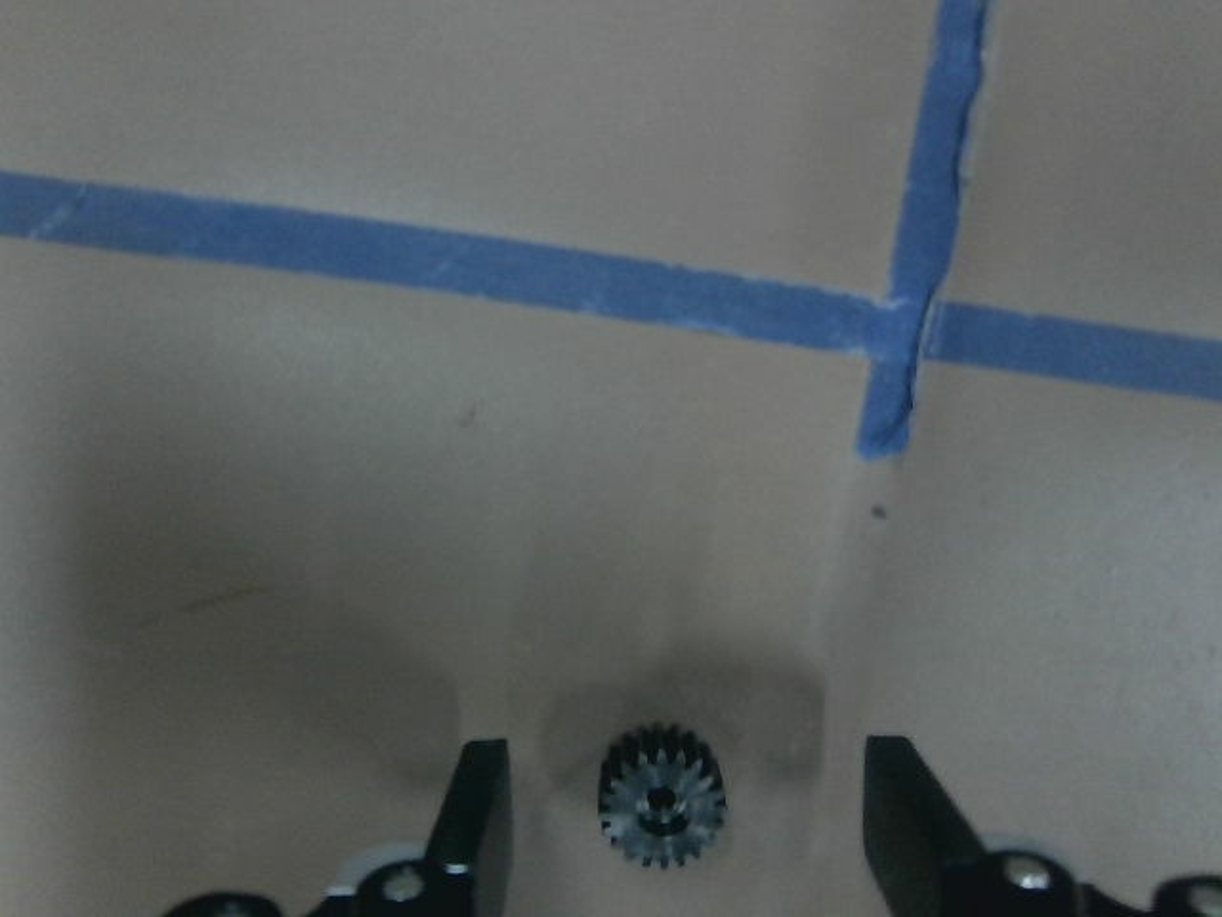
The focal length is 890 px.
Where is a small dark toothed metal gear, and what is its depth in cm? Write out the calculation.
Position in the image: (659, 784)
Opposite edges: (647, 728), (674, 861)
Size in the image = sqrt((674 - 647)^2 + (861 - 728)^2) = 136 px
True size ≈ 2.2 cm
Depth = focal length * true size / size in the image = 890 * 2.2 / 136 = 14.4 cm
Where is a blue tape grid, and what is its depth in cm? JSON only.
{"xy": [909, 329], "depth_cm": 14.8}
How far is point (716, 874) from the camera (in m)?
0.16
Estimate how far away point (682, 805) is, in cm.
15.2
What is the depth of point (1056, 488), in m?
0.15
